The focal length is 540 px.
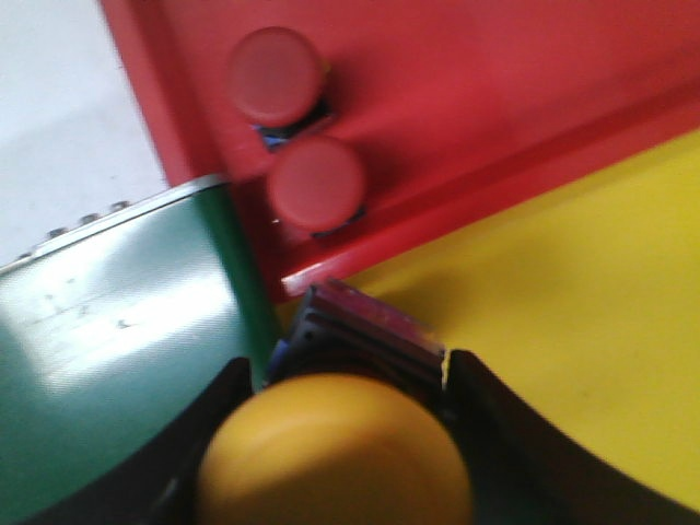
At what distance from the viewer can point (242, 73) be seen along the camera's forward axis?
0.211 metres

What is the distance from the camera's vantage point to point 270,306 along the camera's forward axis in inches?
9.07

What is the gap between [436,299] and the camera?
0.940 feet

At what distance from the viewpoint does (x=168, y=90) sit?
263mm

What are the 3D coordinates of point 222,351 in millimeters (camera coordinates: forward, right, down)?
(220, -51, 41)

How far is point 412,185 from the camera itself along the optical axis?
0.931 feet

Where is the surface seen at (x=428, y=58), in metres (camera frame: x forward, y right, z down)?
(0.283, 0.043, -0.100)

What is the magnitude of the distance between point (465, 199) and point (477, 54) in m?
0.084

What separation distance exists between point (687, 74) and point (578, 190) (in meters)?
0.083

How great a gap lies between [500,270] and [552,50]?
118 millimetres

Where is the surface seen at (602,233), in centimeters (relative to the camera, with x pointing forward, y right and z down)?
(28.7, 13.5, -0.9)

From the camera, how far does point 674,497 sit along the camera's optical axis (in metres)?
0.292

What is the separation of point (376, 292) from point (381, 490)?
0.715 feet

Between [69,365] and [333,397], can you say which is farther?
[69,365]

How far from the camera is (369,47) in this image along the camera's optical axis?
0.283 meters

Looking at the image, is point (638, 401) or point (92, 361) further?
point (638, 401)

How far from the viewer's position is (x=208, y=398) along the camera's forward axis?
9.3cm

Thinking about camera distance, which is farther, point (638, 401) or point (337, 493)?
point (638, 401)

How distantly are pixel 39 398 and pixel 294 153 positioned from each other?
0.468ft

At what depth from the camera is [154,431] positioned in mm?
221

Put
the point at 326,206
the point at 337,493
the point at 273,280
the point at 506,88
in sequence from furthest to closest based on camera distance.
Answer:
the point at 506,88, the point at 273,280, the point at 326,206, the point at 337,493

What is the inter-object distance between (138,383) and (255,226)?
10.0cm

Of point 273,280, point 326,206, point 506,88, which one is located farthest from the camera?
point 506,88
